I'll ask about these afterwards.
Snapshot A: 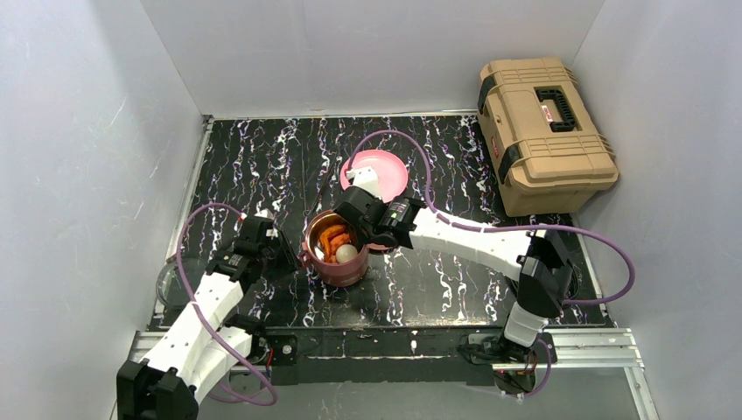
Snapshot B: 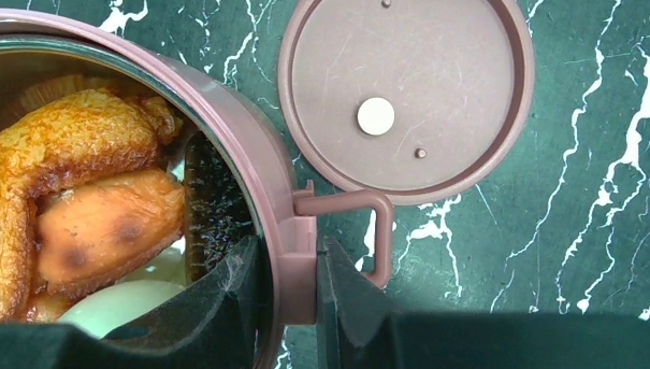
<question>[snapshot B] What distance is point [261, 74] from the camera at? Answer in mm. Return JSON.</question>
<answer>{"value_mm": 274}</answer>
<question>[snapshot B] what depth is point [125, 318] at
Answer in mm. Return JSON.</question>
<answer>{"value_mm": 153}</answer>
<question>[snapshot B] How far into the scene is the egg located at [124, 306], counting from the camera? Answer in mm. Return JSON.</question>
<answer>{"value_mm": 157}</answer>
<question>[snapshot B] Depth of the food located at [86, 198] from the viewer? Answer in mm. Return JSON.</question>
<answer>{"value_mm": 159}</answer>
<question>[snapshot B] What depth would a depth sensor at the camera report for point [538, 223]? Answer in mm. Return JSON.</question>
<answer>{"value_mm": 291}</answer>
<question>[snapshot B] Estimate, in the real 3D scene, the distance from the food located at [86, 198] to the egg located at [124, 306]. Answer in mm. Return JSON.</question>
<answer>{"value_mm": 39}</answer>
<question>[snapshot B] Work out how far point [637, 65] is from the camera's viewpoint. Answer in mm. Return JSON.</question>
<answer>{"value_mm": 279}</answer>
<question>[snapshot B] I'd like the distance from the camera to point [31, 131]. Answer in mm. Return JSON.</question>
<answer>{"value_mm": 151}</answer>
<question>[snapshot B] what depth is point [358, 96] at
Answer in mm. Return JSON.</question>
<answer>{"value_mm": 273}</answer>
